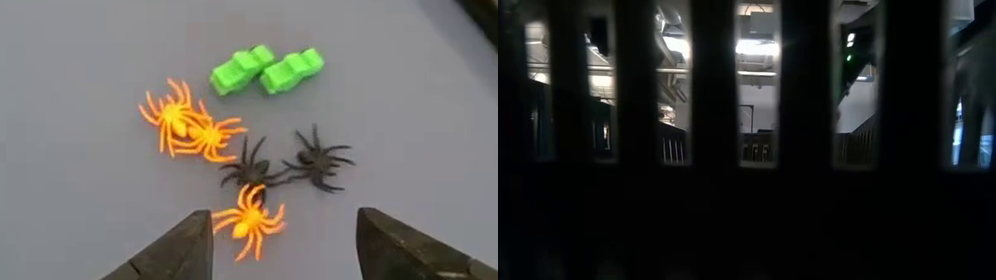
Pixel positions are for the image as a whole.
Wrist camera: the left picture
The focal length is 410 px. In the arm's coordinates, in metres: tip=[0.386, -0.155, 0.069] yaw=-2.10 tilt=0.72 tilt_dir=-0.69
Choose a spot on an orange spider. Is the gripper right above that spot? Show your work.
Orange spider: at (248, 219)
Where the gripper would land: (242, 268)
Error right in the picture ~ 0.002 m
Error up in the picture ~ 0.022 m
Picture right, in the arm's axes = (cos(yaw), sin(yaw)) = (cos(-2.10), sin(-2.10)) = (-0.505, -0.863)
Picture up, in the arm's axes = (-sin(yaw), cos(yaw)) = (0.863, -0.505)
Move = error right * picture right + error up * picture up = 0.002 * (-0.505, -0.863) + 0.022 * (0.863, -0.505) = (0.018, -0.013) m
Target = tip + move = (0.386, -0.155) + (0.018, -0.013) = (0.404, -0.168) m
Distance to move = sqrt(0.018**2 + (-0.013)**2) = 0.022 m
Lined up (within 0.02 m)? 0.022 >= 0.02, so no
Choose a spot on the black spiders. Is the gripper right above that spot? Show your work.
Black spiders: at (319, 163)
Where the gripper would land: (242, 268)
Error right in the picture ~ 0.037 m
Error up in the picture ~ 0.051 m
Picture right, in the arm's axes = (cos(yaw), sin(yaw)) = (cos(-2.10), sin(-2.10)) = (-0.505, -0.863)
Picture up, in the arm's axes = (-sin(yaw), cos(yaw)) = (0.863, -0.505)
Move = error right * picture right + error up * picture up = 0.037 * (-0.505, -0.863) + 0.051 * (0.863, -0.505) = (0.025, -0.058) m
Target = tip + move = (0.386, -0.155) + (0.025, -0.058) = (0.411, -0.213) m
Distance to move = sqrt(0.025**2 + (-0.058)**2) = 0.063 m
Lined up (within 0.02 m)? 0.063 >= 0.02, so no
